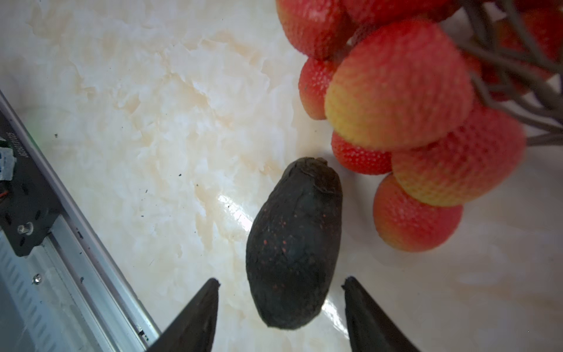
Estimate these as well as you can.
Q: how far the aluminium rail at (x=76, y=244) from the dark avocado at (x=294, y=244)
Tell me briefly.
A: It's about 24.2 cm.
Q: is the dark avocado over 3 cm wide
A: yep
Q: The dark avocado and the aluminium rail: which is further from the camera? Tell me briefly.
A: Probably the aluminium rail.
